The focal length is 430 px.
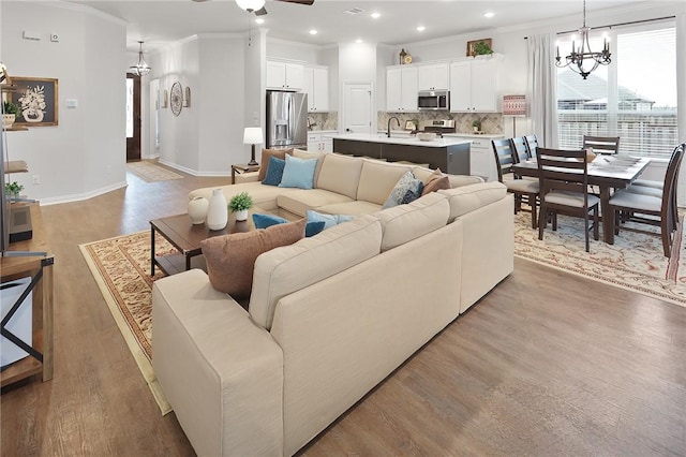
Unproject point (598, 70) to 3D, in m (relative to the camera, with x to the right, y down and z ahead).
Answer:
(4.02, -2.49, 6.71)

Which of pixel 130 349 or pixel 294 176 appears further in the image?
pixel 294 176

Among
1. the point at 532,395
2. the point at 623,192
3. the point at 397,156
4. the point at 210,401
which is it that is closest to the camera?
the point at 210,401

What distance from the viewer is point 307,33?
8133 millimetres

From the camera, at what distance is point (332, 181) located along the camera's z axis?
481 cm

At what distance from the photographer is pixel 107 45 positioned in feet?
22.8

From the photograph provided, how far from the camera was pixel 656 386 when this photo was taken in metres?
2.13

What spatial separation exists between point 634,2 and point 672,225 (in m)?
3.63

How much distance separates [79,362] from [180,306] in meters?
1.01

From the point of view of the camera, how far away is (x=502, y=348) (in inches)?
98.7

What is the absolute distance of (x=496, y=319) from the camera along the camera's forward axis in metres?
2.86

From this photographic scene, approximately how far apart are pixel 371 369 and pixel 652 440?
3.93 feet

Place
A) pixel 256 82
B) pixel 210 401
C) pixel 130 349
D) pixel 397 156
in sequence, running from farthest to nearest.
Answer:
pixel 256 82 > pixel 397 156 > pixel 130 349 > pixel 210 401

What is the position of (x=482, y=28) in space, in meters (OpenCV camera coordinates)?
(2.55, -3.64, 7.77)

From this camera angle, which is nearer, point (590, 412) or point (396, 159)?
point (590, 412)

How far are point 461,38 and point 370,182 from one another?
544 centimetres

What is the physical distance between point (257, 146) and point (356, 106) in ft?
7.56

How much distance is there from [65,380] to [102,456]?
68cm

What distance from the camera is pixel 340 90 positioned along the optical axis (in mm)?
9102

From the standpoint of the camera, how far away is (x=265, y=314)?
1.64 meters

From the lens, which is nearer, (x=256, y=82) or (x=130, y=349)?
(x=130, y=349)

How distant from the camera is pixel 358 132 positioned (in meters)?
9.31

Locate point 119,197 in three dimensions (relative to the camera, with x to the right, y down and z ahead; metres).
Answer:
(-3.53, -0.48, 6.75)
